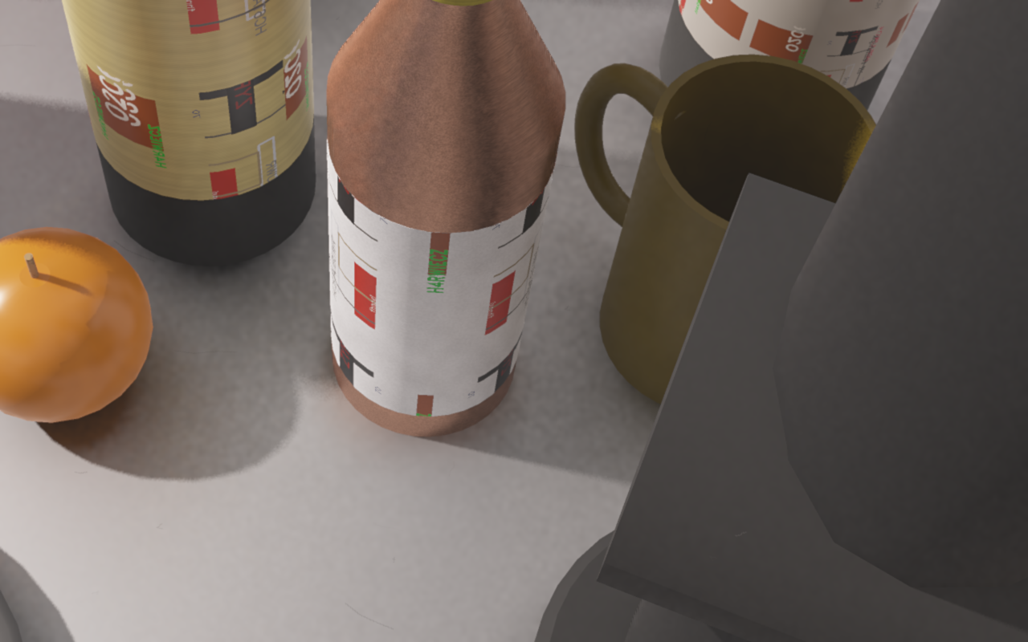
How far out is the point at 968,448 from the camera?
0.201 m

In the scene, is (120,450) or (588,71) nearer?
(120,450)

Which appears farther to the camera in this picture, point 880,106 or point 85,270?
point 880,106

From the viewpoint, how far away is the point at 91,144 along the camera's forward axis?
0.541 metres

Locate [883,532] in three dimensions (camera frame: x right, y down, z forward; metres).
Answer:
(0.061, 0.035, 0.240)

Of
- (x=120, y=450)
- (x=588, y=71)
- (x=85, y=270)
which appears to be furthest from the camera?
(x=588, y=71)

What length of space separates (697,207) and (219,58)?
14.8 cm

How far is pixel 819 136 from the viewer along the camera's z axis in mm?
466

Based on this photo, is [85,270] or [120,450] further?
[120,450]

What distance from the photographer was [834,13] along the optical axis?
0.499m

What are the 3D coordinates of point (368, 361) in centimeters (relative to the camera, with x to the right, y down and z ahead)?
(-4.6, 1.3, 45.8)

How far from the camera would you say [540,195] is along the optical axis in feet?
1.307

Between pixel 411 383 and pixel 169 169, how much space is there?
106 mm

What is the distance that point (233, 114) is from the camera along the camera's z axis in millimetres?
451

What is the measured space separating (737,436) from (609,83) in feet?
0.784

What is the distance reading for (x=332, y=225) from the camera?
42.1cm

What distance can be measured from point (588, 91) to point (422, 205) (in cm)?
12.5

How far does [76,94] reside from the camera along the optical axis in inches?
21.74

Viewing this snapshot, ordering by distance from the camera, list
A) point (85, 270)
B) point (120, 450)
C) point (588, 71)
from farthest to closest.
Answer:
point (588, 71) → point (120, 450) → point (85, 270)

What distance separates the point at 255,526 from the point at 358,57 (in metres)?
0.172

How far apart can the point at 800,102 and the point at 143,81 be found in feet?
0.674

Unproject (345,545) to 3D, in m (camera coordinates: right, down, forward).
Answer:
(-0.054, 0.073, 0.466)

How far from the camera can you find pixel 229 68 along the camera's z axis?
0.433 meters
